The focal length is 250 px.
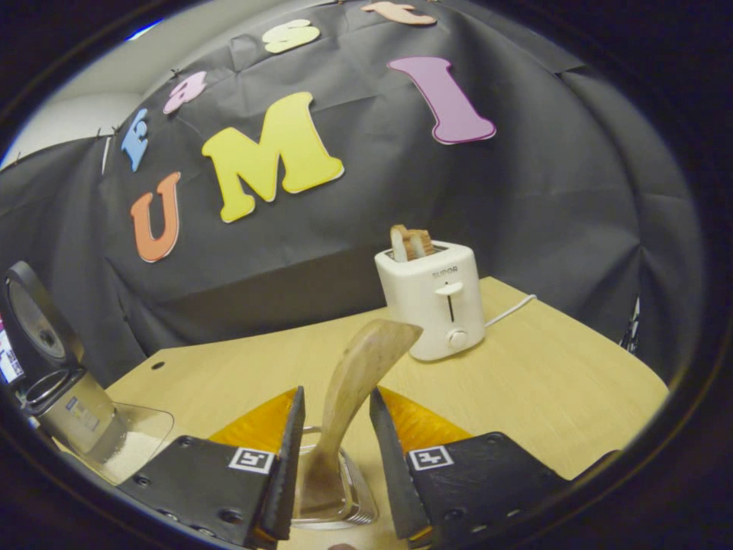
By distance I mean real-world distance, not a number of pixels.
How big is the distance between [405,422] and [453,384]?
22.5 cm

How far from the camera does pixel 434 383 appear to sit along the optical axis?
0.296 metres

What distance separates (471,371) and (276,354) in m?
0.391

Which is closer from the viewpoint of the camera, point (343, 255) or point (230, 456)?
point (230, 456)

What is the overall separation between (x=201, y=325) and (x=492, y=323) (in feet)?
2.737

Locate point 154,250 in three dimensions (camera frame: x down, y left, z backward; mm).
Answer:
(-121, 717, -632)

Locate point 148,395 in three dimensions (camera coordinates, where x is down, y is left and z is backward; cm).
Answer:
(31.9, 51.3, -35.4)

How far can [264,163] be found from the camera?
0.525 meters

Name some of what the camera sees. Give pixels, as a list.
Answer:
- wire holder (350,497)

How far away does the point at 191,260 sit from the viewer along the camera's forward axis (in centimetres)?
61.9

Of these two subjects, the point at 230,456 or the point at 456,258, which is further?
the point at 456,258

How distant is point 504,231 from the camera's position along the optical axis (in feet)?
1.713

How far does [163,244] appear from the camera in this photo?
2.041ft

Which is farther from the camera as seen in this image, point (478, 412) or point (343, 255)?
point (343, 255)

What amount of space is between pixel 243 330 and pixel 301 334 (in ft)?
0.801

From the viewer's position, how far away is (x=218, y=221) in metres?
0.585

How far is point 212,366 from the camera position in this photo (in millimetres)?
483

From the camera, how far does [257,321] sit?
0.663 m
